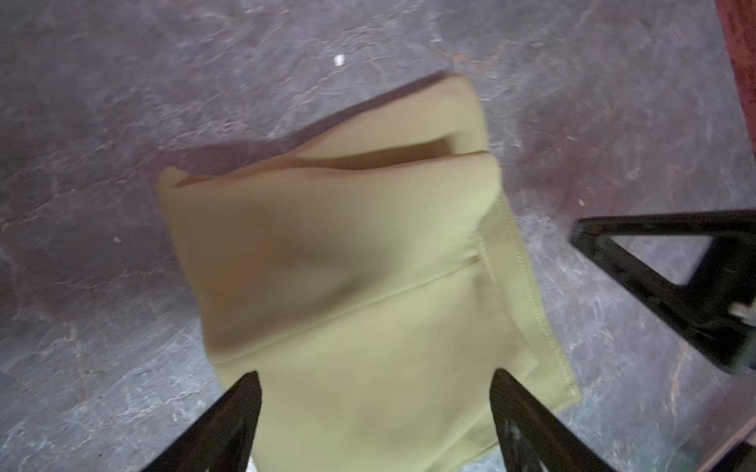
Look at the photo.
Lateral shift needed to align the end effector with the skirt at pixel column 368, row 286? Answer: left 0.2 cm
gripper pushed 3 cm where it points... still short of the skirt at pixel column 368, row 286? Answer: yes
